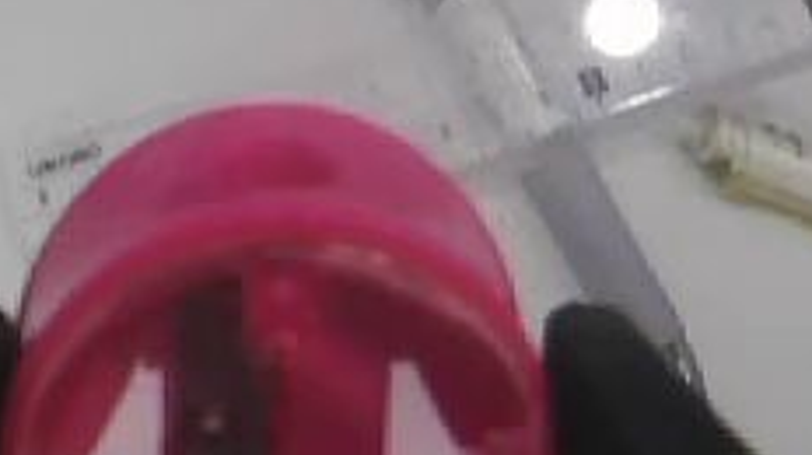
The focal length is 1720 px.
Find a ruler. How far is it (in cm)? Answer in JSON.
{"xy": [750, 15], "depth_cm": 32.5}
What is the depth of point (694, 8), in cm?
32.2
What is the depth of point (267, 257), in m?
0.10
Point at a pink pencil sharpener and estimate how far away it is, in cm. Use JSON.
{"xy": [278, 446], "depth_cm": 10.5}
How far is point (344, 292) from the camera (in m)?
0.10
